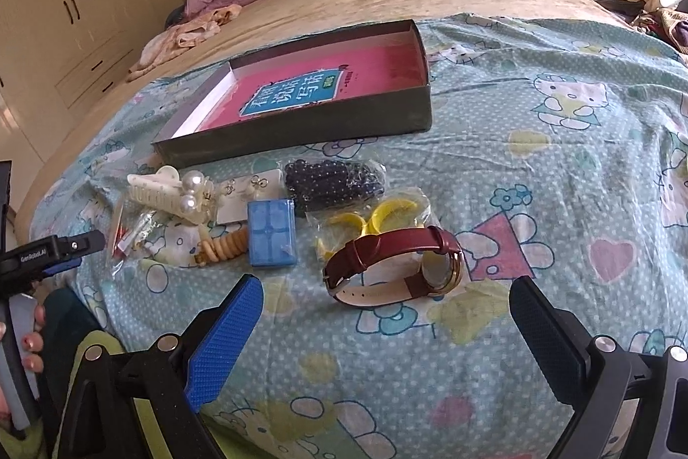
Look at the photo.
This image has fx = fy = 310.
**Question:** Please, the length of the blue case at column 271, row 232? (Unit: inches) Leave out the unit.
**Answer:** 1.7

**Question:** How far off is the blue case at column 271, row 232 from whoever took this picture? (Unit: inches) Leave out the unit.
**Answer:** 7.2

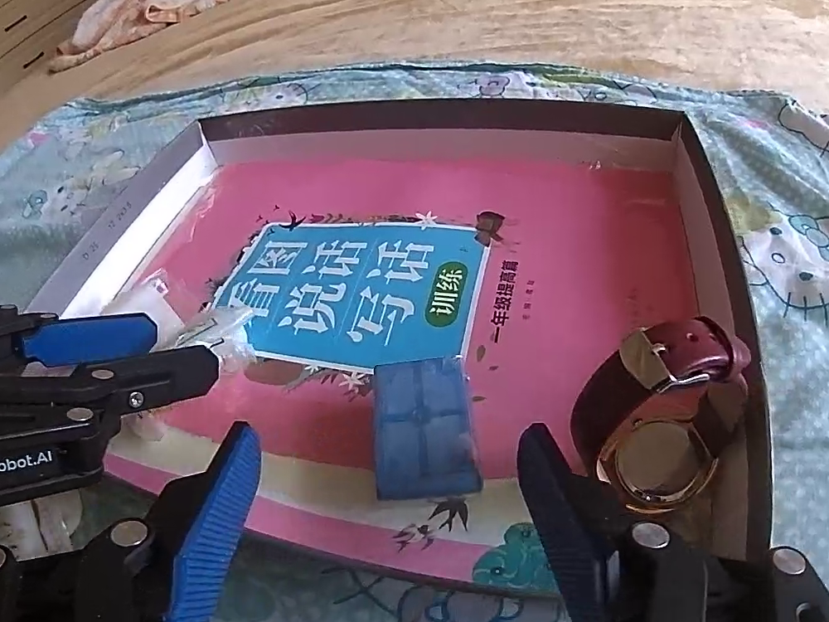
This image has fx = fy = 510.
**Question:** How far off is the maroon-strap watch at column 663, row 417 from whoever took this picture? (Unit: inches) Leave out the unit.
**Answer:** 5.9

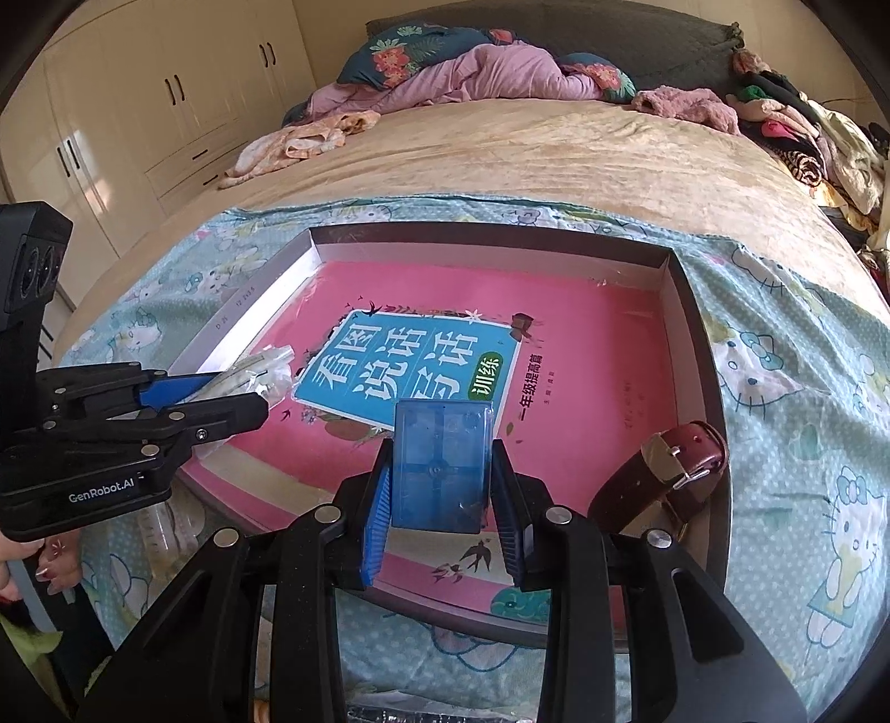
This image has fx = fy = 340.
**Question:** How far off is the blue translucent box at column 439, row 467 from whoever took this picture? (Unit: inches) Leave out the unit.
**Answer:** 3.8

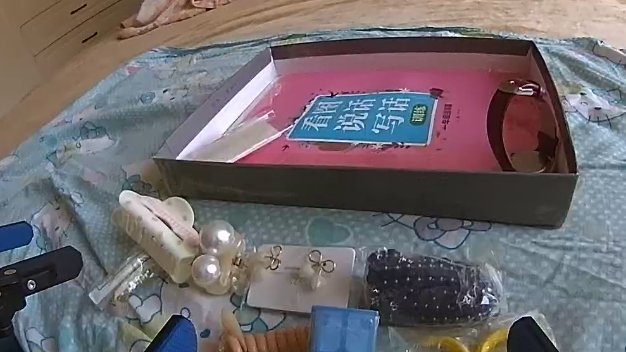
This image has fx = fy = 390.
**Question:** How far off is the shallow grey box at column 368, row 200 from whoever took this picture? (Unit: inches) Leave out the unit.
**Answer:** 9.6

